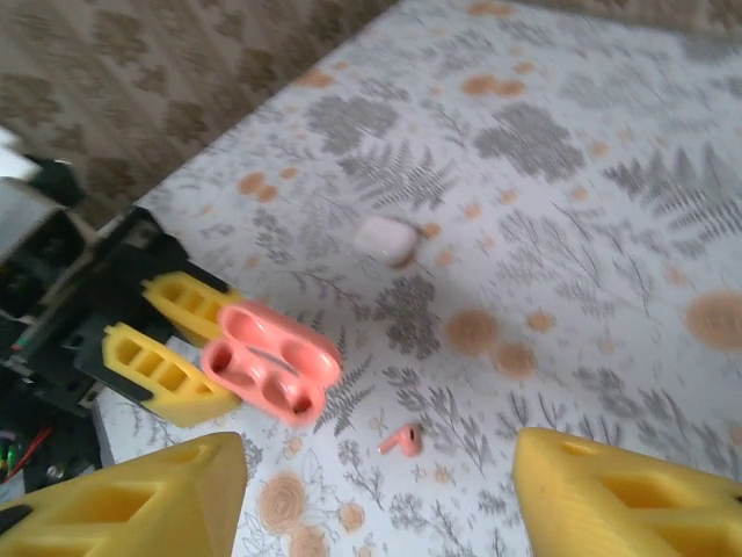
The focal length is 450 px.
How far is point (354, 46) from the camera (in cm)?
69.4
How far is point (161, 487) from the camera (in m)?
0.069
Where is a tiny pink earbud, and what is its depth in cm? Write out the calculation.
Location: (408, 438)
Edge pixels: (385, 440), (420, 440)
Apparent size = 420 - 385 = 35 px
Real size ≈ 2.6 cm
Depth = focal length × real size / apparent size = 450 × 2.6 / 35 = 33.4 cm
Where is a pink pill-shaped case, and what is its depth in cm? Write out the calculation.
Location: (269, 359)
Edge pixels: (222, 336), (324, 389)
Apparent size = √((324 - 222)² + (389 - 336)²) = 115 px
Real size ≈ 5.3 cm
Depth = focal length × real size / apparent size = 450 × 5.3 / 115 = 20.7 cm
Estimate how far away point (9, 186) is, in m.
0.161
